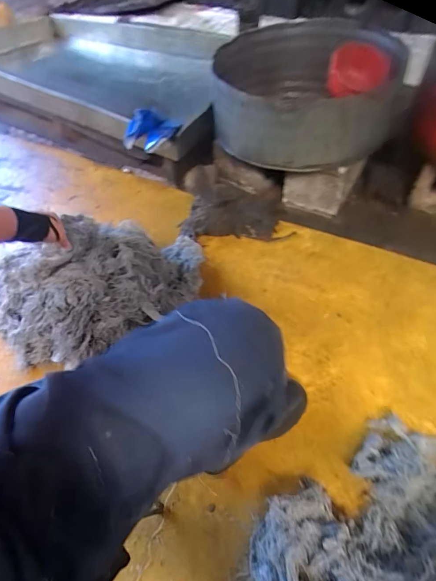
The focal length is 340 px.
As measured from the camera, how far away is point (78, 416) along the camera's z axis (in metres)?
0.30

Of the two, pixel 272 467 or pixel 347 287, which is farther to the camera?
pixel 347 287

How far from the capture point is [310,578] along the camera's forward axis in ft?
1.81

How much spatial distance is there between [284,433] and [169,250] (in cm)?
59.1

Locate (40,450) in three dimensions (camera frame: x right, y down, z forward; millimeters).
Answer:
(-156, 140, 293)

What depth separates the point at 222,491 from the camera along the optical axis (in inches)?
26.22

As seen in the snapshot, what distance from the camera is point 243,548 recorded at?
610 mm

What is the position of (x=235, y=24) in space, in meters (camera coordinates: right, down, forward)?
(0.108, -1.680, 2.119)

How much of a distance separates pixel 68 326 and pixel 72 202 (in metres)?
0.69

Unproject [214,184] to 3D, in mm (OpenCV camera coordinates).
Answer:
(-13, -381, 1205)

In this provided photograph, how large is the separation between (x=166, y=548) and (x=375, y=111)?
1.04 metres

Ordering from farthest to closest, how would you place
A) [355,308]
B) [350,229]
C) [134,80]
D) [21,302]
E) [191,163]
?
[134,80], [191,163], [350,229], [355,308], [21,302]

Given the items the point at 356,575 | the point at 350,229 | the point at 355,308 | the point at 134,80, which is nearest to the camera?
the point at 356,575

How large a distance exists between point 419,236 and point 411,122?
38.6 cm

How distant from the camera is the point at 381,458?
2.088 ft

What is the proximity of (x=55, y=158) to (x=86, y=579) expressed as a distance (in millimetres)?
1491

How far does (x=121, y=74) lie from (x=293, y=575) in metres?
1.78

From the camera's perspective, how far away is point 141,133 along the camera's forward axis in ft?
3.40

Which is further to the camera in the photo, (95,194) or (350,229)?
(95,194)

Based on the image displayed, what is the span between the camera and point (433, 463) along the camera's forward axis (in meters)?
0.65

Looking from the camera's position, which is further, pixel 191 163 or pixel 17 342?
pixel 191 163

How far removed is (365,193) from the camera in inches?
43.42

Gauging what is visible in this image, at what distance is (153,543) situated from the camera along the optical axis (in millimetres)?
624
